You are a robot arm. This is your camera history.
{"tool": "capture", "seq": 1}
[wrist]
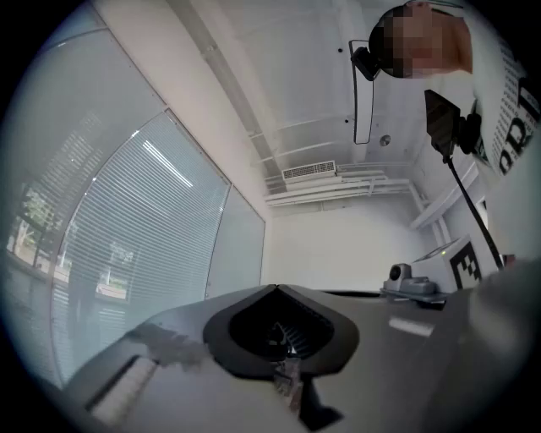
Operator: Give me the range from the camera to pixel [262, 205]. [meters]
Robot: 2.47 m
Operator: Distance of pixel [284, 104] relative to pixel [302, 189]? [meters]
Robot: 1.42 m
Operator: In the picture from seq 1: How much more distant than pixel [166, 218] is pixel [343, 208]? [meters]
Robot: 1.69 m
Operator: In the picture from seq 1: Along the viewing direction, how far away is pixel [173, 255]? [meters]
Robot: 0.76 m
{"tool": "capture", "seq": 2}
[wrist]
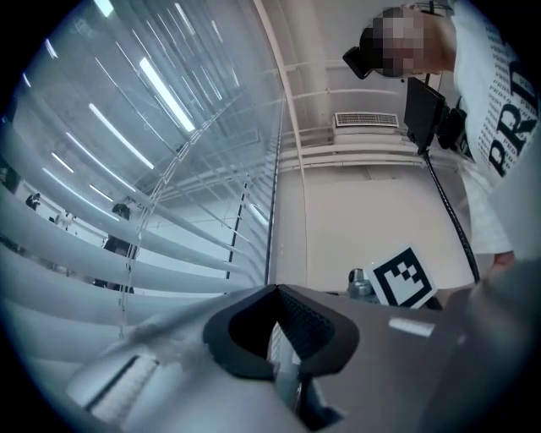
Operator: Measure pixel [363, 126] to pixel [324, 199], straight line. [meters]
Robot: 1.11 m
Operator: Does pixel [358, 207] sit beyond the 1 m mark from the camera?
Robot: Yes
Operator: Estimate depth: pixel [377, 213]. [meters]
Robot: 1.40 m
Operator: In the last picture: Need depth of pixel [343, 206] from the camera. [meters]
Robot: 1.55 m
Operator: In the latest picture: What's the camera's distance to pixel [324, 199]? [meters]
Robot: 1.66 m
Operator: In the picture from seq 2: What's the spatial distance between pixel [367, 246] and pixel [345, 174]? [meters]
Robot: 1.13 m
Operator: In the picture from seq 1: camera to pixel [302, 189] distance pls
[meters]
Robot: 2.24 m
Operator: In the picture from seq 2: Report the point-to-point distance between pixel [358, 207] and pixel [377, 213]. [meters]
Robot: 0.28 m
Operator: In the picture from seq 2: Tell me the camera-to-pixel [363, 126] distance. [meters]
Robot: 1.22 m
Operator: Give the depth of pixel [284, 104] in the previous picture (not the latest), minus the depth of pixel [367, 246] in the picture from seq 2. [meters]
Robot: 0.25 m
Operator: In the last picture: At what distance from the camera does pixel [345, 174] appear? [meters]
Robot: 1.78 m
